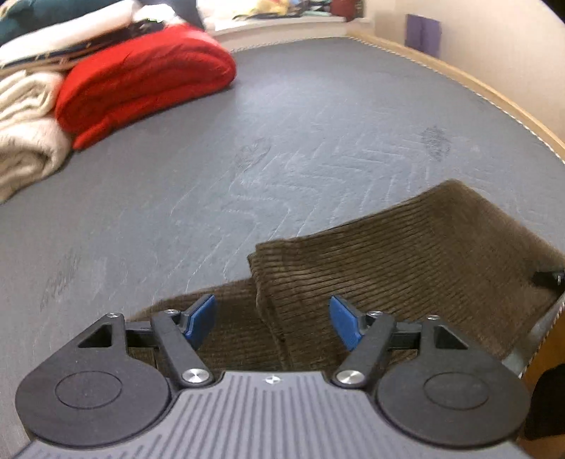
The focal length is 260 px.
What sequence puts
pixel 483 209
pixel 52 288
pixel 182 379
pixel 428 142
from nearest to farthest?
pixel 182 379
pixel 483 209
pixel 52 288
pixel 428 142

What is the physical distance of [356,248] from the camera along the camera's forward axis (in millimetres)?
213

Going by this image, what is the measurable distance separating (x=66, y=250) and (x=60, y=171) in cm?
39.5

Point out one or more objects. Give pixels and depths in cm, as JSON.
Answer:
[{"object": "grey quilted mattress", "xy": [282, 141], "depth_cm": 40.6}]

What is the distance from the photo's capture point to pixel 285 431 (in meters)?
0.04

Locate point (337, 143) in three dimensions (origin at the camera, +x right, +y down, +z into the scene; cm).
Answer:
(10.2, -14.6, 37.7)

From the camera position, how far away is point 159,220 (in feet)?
1.08

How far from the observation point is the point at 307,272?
0.674 ft

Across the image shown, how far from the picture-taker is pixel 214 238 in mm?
290

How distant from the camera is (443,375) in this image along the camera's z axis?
52mm

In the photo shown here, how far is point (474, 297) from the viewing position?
0.18 meters

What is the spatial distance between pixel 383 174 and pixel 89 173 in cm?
58.9

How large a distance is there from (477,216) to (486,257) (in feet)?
0.15

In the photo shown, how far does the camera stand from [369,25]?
1032 mm

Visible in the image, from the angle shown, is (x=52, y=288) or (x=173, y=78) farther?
(x=173, y=78)

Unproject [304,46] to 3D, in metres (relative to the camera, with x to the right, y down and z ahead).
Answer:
(0.140, -0.800, 0.878)

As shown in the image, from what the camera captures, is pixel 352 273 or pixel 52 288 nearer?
pixel 352 273

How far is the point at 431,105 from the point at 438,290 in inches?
18.76
